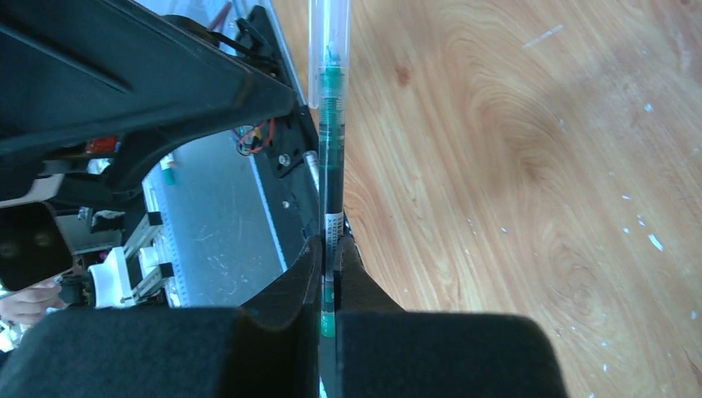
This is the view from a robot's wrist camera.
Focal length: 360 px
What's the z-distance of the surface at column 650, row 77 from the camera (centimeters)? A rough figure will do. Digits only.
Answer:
18
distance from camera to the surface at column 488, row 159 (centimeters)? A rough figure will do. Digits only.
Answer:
25
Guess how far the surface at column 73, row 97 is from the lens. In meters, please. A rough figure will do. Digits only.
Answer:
0.11
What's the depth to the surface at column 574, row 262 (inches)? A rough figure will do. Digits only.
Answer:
8
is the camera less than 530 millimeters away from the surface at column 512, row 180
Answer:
Yep.
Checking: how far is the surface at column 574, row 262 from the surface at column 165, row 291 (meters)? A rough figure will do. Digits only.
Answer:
0.77
